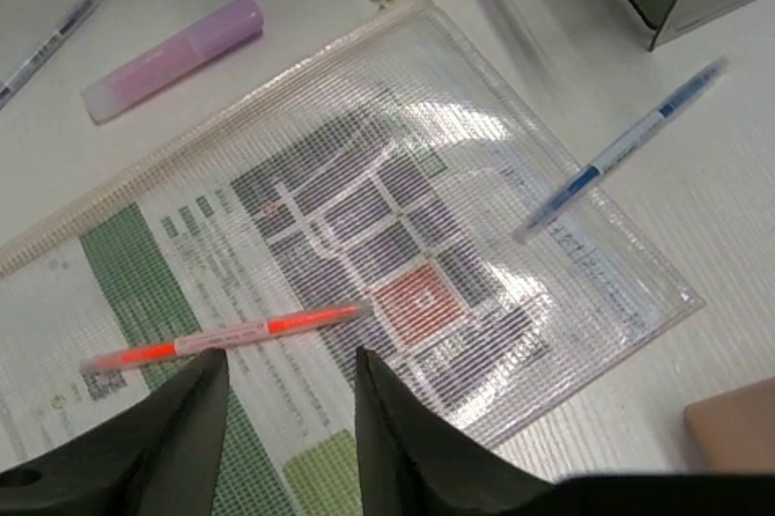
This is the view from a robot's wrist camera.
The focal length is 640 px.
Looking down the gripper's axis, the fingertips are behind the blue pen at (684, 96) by 215 millimeters.
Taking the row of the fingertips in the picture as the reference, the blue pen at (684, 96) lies above it.
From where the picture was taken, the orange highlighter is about 322 millimeters away.
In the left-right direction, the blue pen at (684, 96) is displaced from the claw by 201 millimeters to the right.
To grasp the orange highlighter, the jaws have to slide left.
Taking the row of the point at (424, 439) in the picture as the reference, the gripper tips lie above it.
